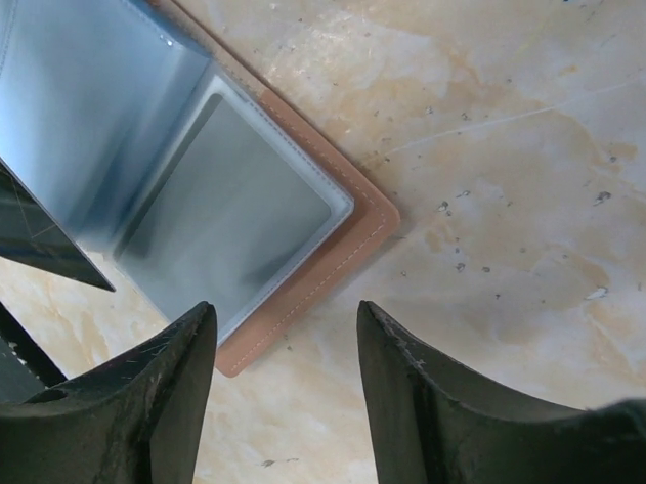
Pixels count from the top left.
* **fingertip-to-wallet lateral offset:** 1.4 in to the left
* **jaw tips to the wallet forward along the approach axis:** 1.4 in
